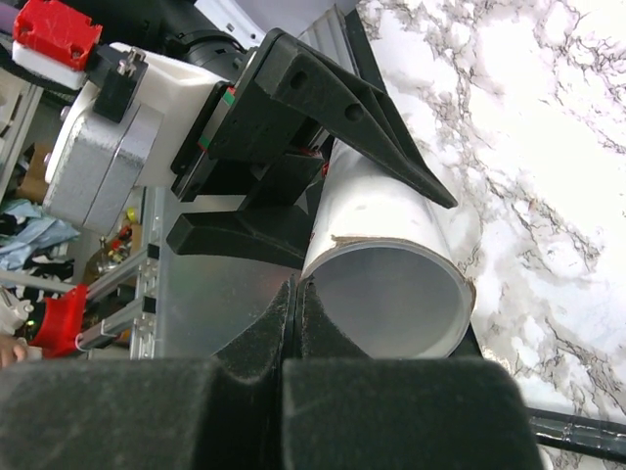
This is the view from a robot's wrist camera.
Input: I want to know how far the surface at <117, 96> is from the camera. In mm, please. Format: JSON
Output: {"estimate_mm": 117}
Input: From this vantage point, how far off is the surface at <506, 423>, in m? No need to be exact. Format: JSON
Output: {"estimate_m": 0.03}
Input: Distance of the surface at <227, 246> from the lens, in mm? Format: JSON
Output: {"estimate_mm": 201}
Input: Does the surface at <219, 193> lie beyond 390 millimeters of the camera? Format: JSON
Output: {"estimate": false}
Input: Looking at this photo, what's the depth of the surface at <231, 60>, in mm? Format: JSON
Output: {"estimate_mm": 203}
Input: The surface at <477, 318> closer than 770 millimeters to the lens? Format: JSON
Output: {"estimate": true}
